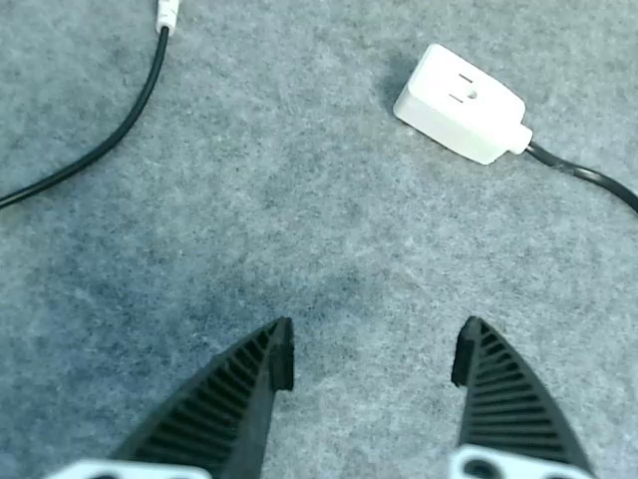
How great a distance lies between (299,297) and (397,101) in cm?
9.7

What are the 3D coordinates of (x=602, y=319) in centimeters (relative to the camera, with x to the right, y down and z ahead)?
(11.1, 3.2, 18.4)

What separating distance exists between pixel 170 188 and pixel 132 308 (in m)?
0.047

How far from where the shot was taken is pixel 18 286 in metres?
0.149

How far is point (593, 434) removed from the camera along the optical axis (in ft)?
0.543

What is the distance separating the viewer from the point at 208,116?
18.5 centimetres

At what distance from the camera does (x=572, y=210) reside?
201 millimetres

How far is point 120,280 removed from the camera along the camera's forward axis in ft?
0.508

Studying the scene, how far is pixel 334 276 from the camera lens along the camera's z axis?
16.9cm

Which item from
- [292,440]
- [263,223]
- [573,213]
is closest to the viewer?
[292,440]

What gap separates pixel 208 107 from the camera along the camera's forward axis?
0.612 feet

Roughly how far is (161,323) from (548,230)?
0.527 feet

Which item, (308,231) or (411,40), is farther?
(411,40)

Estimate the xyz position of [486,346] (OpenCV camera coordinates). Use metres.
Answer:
(0.041, 0.027, 0.116)

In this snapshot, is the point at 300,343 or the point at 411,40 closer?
the point at 300,343

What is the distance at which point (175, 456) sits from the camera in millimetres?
80

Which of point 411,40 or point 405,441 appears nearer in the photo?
point 405,441

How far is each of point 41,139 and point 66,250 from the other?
0.046 metres

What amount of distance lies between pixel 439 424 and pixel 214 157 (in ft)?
0.427

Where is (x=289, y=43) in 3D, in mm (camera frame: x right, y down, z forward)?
(-18, -90, 207)

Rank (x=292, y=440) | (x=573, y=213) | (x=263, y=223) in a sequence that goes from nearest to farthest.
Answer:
(x=292, y=440) → (x=263, y=223) → (x=573, y=213)

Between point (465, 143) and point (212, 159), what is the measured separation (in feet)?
0.348

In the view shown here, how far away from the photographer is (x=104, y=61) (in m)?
0.183
